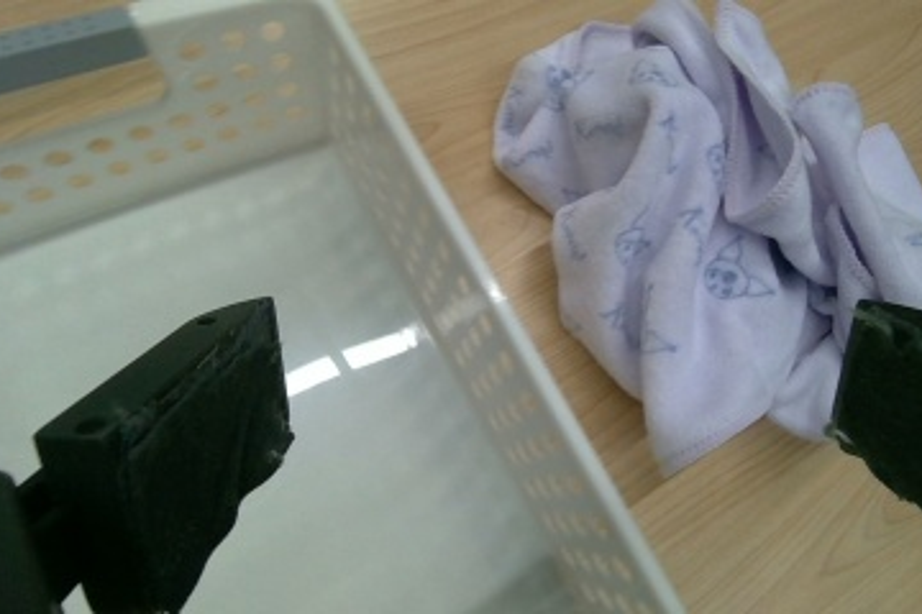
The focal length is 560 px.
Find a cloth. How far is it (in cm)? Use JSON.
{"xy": [703, 241], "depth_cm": 21.9}
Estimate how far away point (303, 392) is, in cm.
23.2
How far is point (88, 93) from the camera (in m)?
0.25
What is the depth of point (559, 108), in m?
0.27
